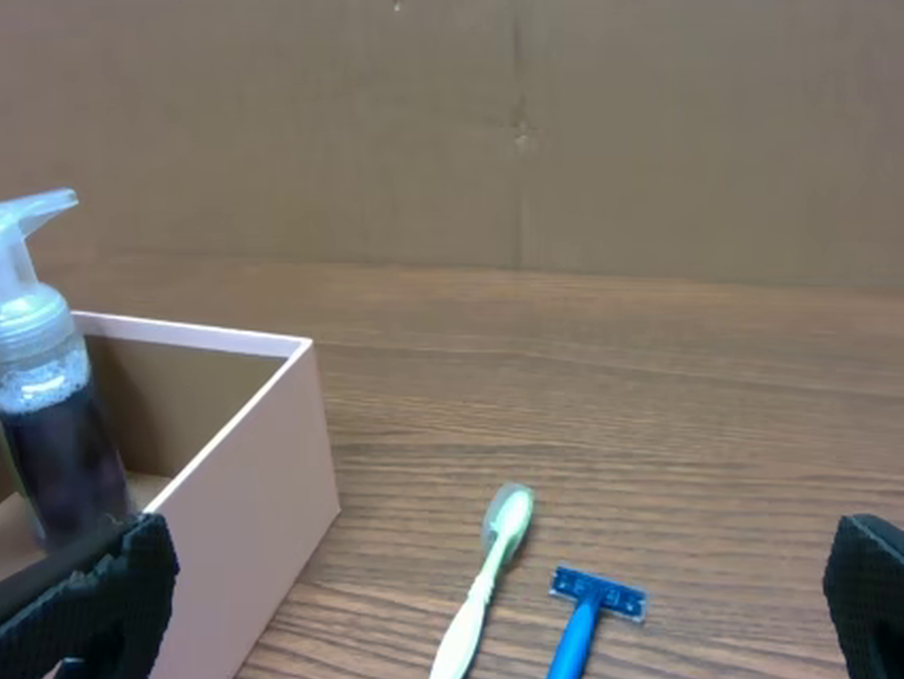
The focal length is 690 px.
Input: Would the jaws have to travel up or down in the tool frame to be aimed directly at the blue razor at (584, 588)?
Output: down
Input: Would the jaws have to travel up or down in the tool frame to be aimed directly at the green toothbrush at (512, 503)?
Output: down
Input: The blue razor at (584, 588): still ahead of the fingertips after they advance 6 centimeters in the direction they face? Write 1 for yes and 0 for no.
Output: 1
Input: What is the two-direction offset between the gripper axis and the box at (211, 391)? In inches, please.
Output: 5.6 inches left, 4.5 inches down
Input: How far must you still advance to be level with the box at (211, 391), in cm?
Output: roughly 22.5 centimeters
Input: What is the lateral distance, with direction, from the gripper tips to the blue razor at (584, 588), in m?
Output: 0.041 meters right
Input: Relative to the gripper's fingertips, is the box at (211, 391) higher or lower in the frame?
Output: higher
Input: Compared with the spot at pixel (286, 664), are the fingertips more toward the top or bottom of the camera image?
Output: top
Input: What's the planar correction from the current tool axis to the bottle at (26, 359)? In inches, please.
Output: 8.0 inches left, 3.0 inches down
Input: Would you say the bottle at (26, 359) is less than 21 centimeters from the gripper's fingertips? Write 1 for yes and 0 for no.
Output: 0
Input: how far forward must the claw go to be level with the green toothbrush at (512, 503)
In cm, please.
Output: roughly 19.4 centimeters
